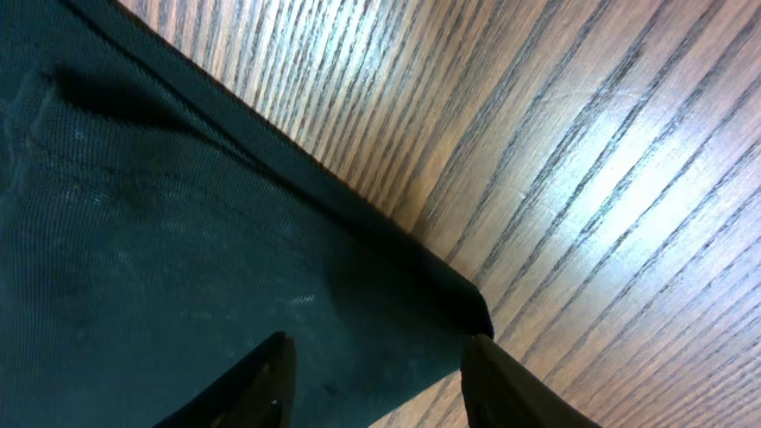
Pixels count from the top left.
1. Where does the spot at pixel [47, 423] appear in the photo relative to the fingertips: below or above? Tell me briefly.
In the photo, the spot at pixel [47, 423] is below the fingertips.
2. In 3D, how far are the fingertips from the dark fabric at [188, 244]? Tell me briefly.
approx 7.2 cm
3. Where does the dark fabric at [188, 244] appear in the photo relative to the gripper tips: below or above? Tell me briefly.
In the photo, the dark fabric at [188, 244] is above the gripper tips.
